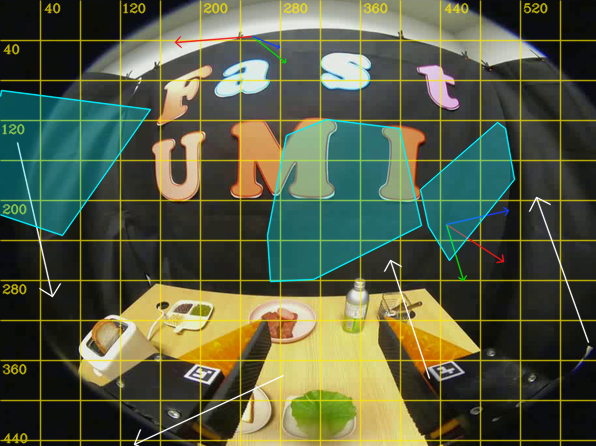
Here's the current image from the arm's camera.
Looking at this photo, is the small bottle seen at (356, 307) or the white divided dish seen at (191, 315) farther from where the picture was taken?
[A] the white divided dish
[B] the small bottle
A
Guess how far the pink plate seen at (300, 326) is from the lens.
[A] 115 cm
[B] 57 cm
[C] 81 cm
B
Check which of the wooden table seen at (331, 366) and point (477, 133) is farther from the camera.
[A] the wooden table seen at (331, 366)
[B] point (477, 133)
B
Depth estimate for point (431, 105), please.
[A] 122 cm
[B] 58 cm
B
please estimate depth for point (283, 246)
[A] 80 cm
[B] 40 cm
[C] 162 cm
A
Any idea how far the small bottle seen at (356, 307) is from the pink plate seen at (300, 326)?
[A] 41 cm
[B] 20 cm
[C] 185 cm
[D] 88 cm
B
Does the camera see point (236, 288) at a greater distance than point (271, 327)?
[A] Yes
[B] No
A
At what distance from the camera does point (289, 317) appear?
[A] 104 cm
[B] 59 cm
B
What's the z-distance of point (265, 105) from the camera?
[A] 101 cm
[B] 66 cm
B
